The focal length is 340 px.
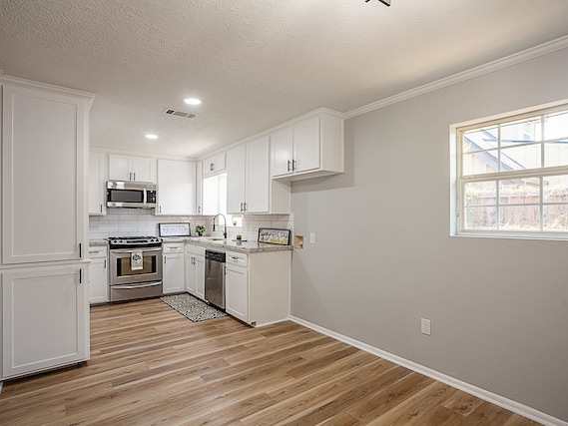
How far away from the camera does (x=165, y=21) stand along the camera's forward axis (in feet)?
6.32

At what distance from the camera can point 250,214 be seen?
5000 mm

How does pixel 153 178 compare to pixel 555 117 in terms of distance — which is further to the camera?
pixel 153 178

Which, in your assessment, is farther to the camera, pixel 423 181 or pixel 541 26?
pixel 423 181

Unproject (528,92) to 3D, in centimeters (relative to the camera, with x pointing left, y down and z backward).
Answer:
(-166, -82, -226)

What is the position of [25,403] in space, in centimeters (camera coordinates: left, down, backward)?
(182, 134, -238)

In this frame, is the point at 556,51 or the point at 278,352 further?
the point at 278,352

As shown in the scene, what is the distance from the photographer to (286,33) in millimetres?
2039

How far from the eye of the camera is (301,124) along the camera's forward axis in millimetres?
3694

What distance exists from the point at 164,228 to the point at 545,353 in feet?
18.3

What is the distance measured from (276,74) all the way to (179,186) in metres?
3.96

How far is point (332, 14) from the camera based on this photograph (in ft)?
6.07

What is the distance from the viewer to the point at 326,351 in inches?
130

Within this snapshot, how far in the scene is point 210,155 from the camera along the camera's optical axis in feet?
18.8

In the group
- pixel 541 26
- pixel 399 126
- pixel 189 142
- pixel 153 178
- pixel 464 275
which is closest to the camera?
pixel 541 26

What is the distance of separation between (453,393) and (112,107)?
3930 millimetres

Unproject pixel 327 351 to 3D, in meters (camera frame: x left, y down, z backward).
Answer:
(-0.43, 1.36, -3.29)

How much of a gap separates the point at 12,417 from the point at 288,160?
3153mm

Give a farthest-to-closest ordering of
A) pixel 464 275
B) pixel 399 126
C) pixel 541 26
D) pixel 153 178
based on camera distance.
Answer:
pixel 153 178 → pixel 399 126 → pixel 464 275 → pixel 541 26

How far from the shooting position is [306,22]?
6.31ft

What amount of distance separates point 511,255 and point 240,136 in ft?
11.1

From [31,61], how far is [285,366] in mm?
3081

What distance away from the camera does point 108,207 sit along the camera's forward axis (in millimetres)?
5463
